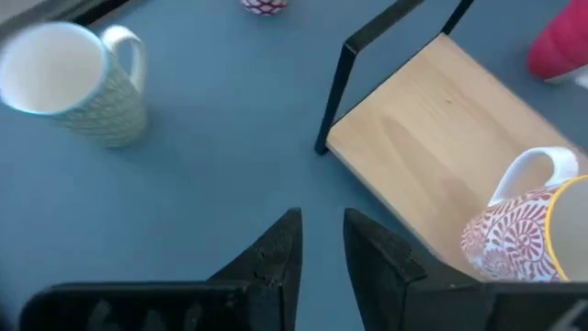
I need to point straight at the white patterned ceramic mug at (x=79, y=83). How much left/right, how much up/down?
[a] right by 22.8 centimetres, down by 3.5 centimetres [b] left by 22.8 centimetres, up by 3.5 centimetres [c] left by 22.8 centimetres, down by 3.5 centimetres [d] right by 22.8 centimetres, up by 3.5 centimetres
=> b
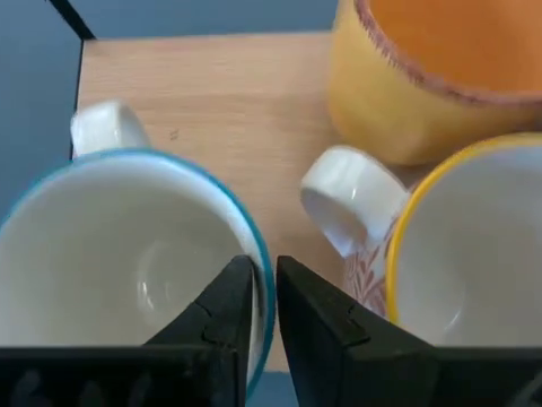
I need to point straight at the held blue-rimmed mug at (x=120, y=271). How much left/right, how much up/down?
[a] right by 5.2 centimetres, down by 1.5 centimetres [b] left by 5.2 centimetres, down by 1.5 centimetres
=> b
